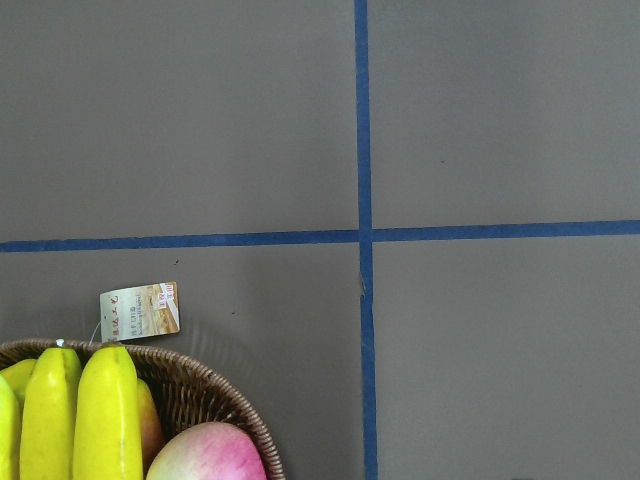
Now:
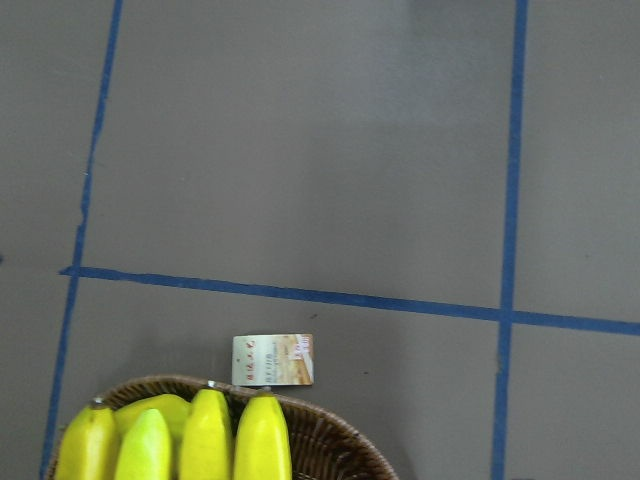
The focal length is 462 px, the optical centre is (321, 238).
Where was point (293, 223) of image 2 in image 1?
[145, 168]
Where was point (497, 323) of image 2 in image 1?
[358, 244]
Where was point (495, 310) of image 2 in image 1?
[355, 231]
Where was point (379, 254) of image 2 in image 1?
[234, 189]
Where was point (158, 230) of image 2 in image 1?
[12, 194]
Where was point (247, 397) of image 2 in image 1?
[95, 351]
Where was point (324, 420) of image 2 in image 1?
[180, 364]
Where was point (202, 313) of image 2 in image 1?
[66, 274]
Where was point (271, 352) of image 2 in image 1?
[135, 305]
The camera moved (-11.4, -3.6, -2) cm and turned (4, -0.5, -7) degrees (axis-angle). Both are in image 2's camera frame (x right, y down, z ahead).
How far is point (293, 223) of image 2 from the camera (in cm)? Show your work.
Same point in image 1: (145, 168)
Lens distortion: small
Corrected for the turn = (145, 168) rotated by (-4, 0.5, 7) degrees = (159, 180)
Shift in x = 159 - 293 = -134 px
Pixels from centre = 159 - 321 = -162 px
Depth = (focal length * move right - pixels from centre * move ahead) / shift = (462 * (-11.4) - (-162) * (-2)) / (-134) = (-5266.8 - 324) / (-134) = -5590.8 / (-134) = 41.7 cm
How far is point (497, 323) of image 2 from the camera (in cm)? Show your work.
Same point in image 1: (358, 244)
Lens distortion: small
Corrected for the turn = (358, 244) rotated by (-4, 0.5, 7) degrees = (359, 281)
Shift in x = 359 - 497 = -138 px
Pixels from centre = 359 - 321 = 38 px
Depth = (focal length * move right - pixels from centre * move ahead) / shift = (462 * (-11.4) - 38 * (-2)) / (-138) = (-5266.8 - (-76)) / (-138) = -5190.8 / (-138) = 37.6 cm
